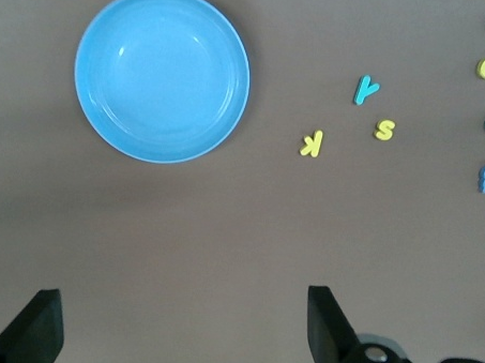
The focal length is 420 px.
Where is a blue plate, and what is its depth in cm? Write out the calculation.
Position in the image: (163, 74)
Opposite edges: (75, 75), (248, 75)
Apparent span = 248 − 75 = 173 px
Physical span ≈ 19.6 cm
Distance = focal length × physical span / apparent span = 420 × 19.6 / 173 = 47.6 cm
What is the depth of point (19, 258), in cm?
55.5
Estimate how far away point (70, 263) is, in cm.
55.8
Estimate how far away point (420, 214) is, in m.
0.54
